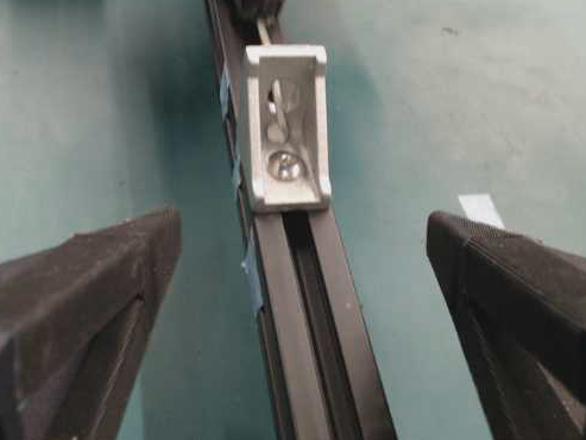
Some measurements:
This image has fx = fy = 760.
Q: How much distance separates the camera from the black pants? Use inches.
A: No black pants in view, so I can't say.
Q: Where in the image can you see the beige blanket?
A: I don't see a beige blanket.
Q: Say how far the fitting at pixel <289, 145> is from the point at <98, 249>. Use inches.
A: 2.6 in
